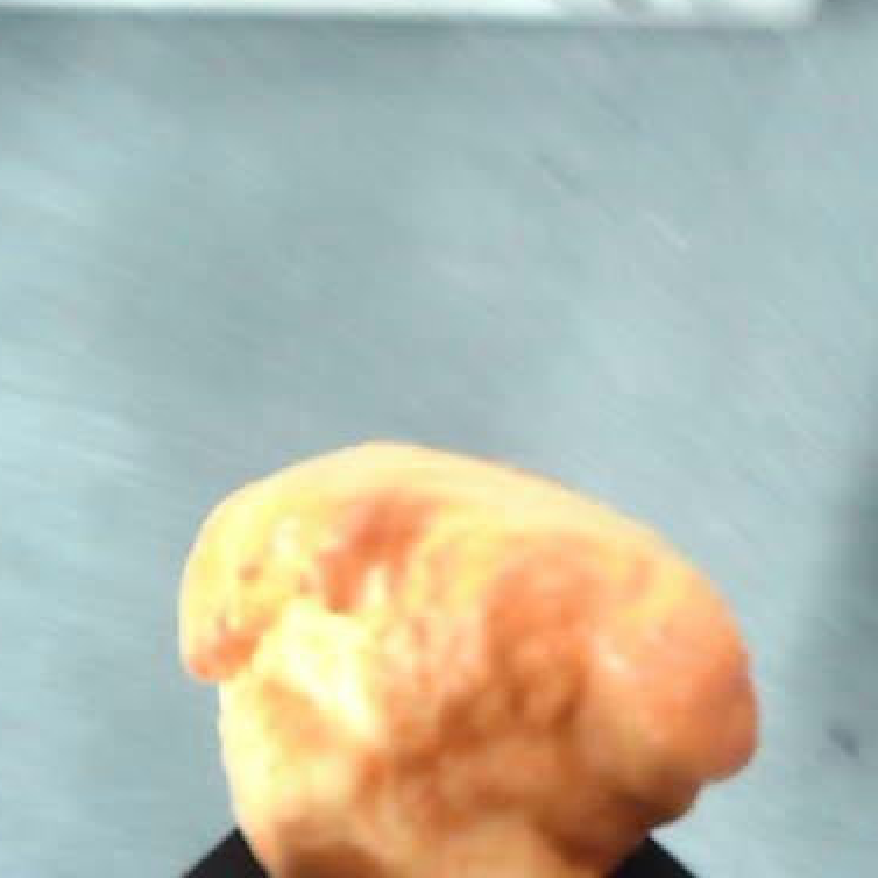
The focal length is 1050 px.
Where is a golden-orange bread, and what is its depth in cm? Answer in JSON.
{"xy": [459, 709], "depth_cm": 7.8}
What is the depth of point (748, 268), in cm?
26.8
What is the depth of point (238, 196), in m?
0.338
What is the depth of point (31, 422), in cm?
36.1
